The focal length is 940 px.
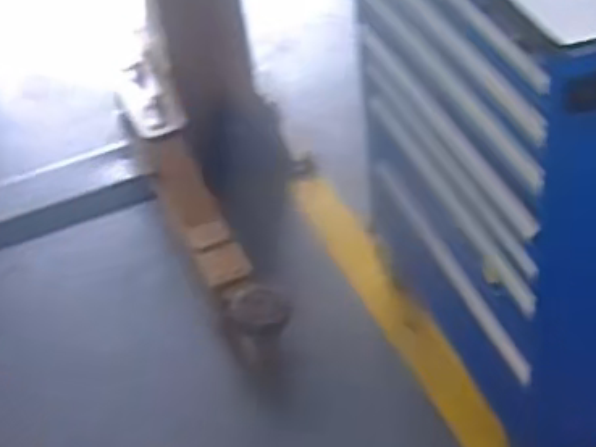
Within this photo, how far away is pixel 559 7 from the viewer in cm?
107.0

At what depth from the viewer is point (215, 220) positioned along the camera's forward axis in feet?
6.900

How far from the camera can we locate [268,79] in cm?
270.1

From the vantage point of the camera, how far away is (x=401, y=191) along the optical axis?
173.1 centimetres

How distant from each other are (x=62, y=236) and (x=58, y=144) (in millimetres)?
324

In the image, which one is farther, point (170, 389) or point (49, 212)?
point (49, 212)

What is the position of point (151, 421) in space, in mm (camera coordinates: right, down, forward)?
(-287, 387, 1908)

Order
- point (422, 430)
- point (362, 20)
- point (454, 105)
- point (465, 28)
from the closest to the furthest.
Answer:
point (465, 28), point (454, 105), point (362, 20), point (422, 430)

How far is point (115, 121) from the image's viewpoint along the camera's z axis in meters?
2.542

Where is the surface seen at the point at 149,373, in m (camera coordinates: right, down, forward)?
(-0.299, 0.301, 1.956)

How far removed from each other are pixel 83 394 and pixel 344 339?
0.522 meters

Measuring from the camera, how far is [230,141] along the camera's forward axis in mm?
2237

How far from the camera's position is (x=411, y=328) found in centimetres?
200.4

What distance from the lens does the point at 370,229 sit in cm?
212.1

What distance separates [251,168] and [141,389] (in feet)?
1.923

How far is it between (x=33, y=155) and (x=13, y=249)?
358 mm

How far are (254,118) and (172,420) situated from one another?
2.345 ft

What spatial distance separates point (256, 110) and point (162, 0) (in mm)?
333

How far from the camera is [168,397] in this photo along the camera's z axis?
1.936 metres

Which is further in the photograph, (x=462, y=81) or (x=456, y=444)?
(x=456, y=444)

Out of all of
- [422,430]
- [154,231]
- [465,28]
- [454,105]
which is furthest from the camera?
[154,231]

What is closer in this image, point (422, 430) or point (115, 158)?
point (422, 430)

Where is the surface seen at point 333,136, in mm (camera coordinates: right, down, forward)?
(96, -236, 2549)
